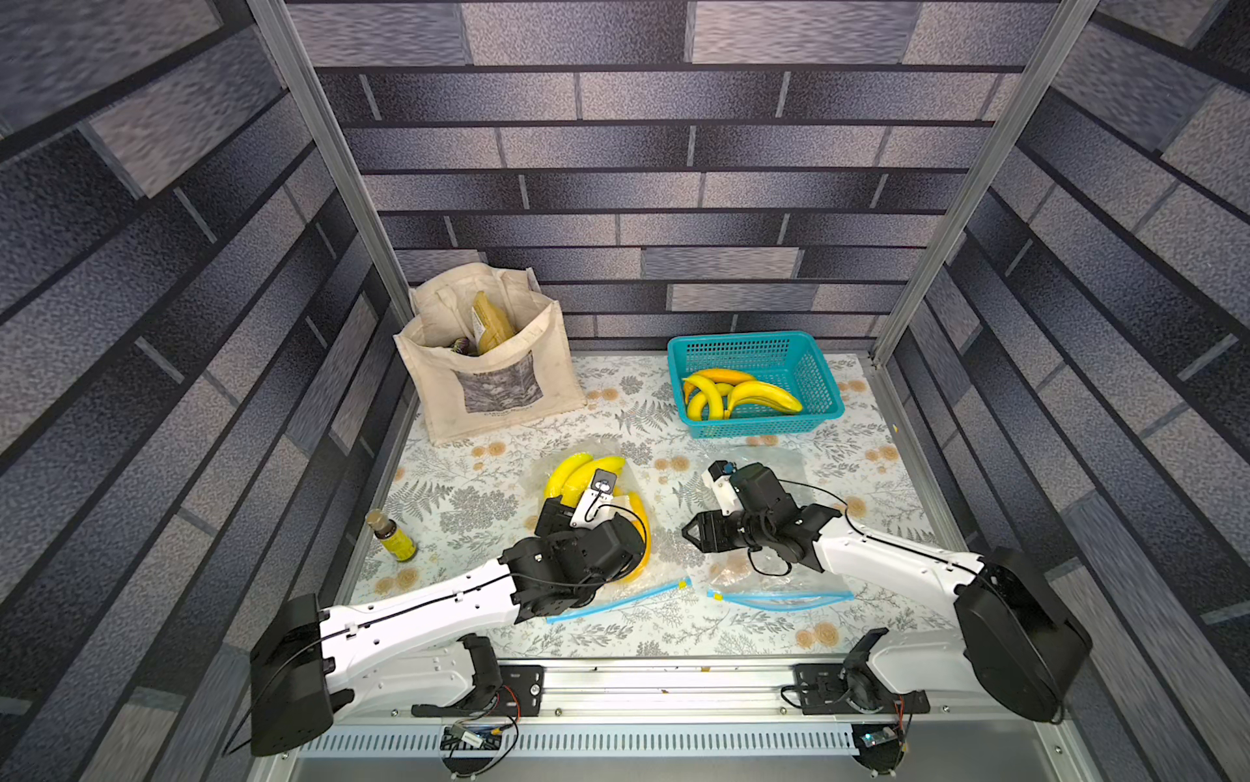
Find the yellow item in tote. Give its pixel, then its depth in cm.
(498, 326), 95.7 cm
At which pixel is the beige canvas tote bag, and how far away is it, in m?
(534, 375), 0.986 m
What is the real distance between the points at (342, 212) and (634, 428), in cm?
73.5
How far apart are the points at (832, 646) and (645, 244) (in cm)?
84.9
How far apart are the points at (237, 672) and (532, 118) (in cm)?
97.5
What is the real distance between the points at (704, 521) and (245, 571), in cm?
68.5
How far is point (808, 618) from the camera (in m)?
0.830
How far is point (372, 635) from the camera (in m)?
0.442
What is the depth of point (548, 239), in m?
1.026
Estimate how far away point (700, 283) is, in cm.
110.4
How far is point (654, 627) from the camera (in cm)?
81.8
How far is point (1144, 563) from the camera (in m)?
0.624
